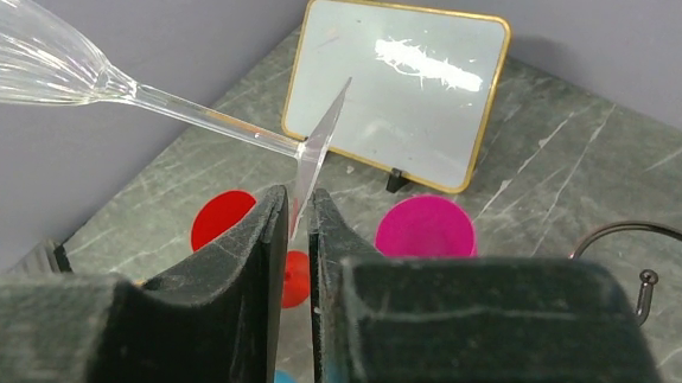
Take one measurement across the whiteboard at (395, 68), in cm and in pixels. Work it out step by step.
Real size ≈ 20.8 cm
Endpoints: (369, 162), (413, 7)
Apparent size = √((413 − 369)² + (162 − 7)²) = 161 px
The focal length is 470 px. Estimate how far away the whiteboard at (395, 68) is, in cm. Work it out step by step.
Distance = focal length × real size / apparent size = 470 × 20.8 / 161 = 60.7 cm
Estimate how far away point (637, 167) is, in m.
0.512
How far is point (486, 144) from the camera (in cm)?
60.2
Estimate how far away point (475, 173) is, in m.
0.586
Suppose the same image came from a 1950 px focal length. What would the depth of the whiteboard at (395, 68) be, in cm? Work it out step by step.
Distance = focal length × real size / apparent size = 1950 × 20.8 / 161 = 251.9 cm
